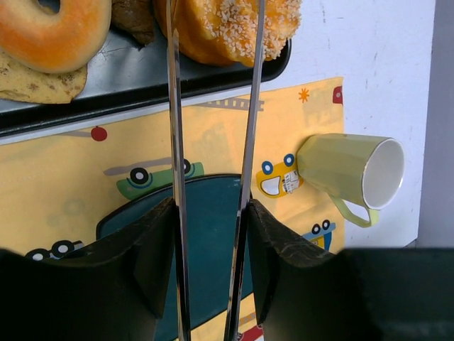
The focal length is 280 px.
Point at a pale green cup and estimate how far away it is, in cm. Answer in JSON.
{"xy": [358, 168], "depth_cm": 29.3}
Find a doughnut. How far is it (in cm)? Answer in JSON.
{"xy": [57, 42], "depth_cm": 17.4}
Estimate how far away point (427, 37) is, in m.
0.482
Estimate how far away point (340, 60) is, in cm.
39.1
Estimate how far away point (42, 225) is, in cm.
25.0
